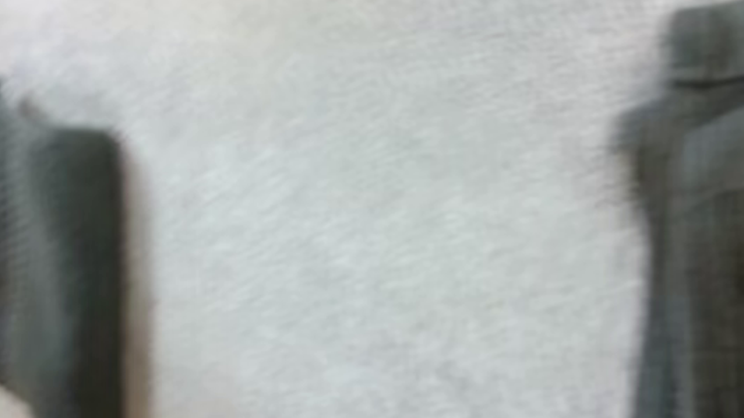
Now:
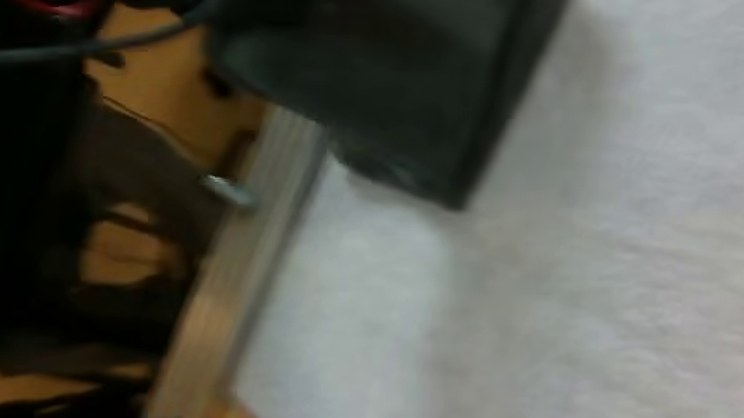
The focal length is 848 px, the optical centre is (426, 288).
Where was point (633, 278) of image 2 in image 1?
out of view
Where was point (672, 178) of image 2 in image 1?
out of view
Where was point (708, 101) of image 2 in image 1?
[314, 336]
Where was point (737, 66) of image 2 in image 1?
[329, 287]
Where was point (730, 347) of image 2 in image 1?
out of view
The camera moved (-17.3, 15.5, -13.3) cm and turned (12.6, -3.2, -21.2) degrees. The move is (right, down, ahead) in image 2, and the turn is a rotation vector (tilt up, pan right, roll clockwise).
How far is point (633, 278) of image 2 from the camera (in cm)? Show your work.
In image 1: out of view, so can't triangulate
Estimated depth: about 41.5 cm
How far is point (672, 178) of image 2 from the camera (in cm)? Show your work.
In image 1: out of view, so can't triangulate
Estimated depth: about 41.4 cm
